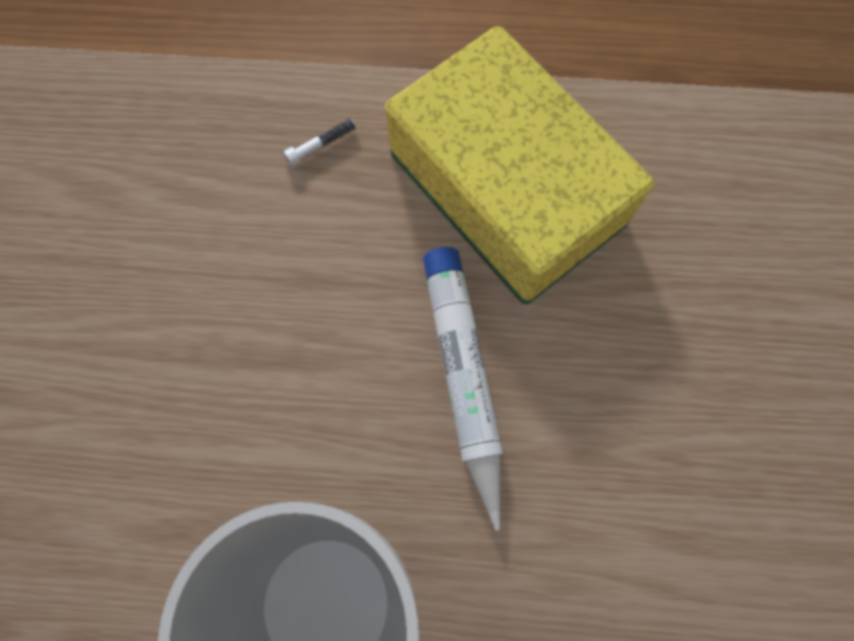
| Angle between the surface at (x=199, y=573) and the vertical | 2° |
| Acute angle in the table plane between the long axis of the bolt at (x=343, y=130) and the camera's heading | 58° |
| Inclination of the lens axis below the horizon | 74° |
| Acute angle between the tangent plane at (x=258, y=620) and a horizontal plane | 71° |
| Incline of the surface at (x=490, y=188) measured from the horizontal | 0° |
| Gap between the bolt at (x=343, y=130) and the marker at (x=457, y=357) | 6.9 centimetres |
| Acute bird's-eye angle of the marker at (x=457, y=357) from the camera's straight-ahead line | 9° |
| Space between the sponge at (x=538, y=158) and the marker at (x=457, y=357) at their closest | 0.8 centimetres |
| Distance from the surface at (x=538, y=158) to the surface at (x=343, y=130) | 9.4 centimetres |
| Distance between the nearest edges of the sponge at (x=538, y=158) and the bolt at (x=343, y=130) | 1.9 centimetres |
